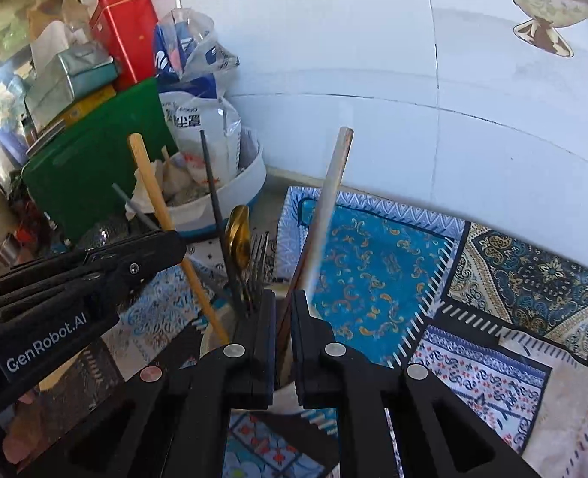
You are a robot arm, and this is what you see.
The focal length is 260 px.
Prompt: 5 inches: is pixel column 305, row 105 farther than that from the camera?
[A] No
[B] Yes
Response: B

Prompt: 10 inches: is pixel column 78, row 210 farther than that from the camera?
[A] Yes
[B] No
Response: A

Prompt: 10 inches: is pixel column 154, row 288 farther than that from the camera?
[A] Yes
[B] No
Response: A

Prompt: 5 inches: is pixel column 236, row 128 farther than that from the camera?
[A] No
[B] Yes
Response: B

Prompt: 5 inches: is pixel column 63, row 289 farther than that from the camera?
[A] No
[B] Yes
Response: A

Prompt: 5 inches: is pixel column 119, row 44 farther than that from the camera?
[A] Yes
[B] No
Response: A

